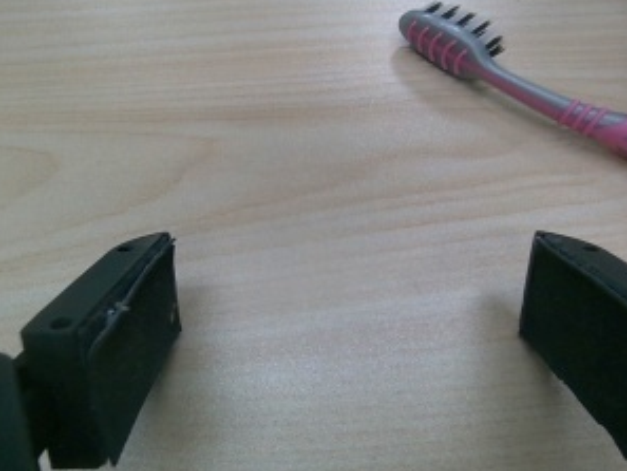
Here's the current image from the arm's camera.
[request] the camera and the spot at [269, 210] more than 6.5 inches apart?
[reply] no
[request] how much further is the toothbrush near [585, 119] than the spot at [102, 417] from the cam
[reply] approximately 2.4 inches
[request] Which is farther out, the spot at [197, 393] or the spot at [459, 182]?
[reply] the spot at [459, 182]
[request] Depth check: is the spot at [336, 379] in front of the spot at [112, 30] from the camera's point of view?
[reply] yes
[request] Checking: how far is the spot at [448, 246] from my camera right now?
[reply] approximately 4.5 inches
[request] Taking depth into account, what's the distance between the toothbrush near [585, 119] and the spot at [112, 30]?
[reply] approximately 5.8 inches
